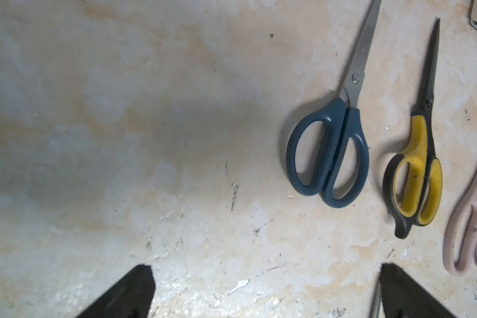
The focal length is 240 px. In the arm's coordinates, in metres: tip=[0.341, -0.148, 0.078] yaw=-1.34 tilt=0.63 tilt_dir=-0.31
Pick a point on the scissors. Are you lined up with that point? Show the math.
Scissors: pixel (340, 116)
Where the gripper would land, going straight down: (238, 229)
Error right in the image ≈ 0.070 m
Error up in the image ≈ 0.070 m
Image right, in the arm's axes = (cos(yaw), sin(yaw)) = (cos(-1.34), sin(-1.34)) = (0.229, -0.973)
Image up, in the arm's axes = (-sin(yaw), cos(yaw)) = (0.973, 0.229)
Move = error right · image right + error up · image up = 0.070 · (0.229, -0.973) + 0.070 · (0.973, 0.229) = (0.084, -0.052) m
Target = tip + move = (0.341, -0.148) + (0.084, -0.052) = (0.425, -0.200) m
Length of the move = √(0.084² + (-0.052)²) = 0.099 m
Lined up (within 0.02 m)? 0.099 ≥ 0.02, so no
